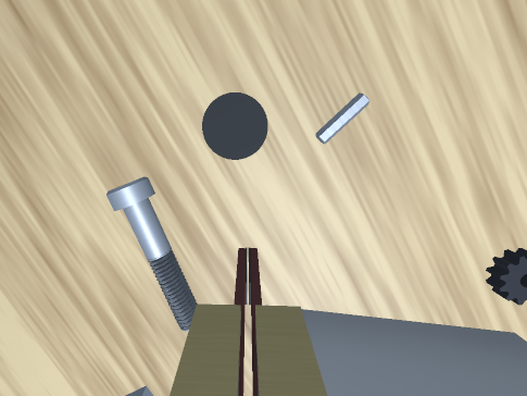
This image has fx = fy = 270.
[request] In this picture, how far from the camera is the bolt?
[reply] Around 6.1 in.
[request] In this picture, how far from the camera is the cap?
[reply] Around 5.0 in.
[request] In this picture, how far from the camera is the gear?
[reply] Around 6.2 in.
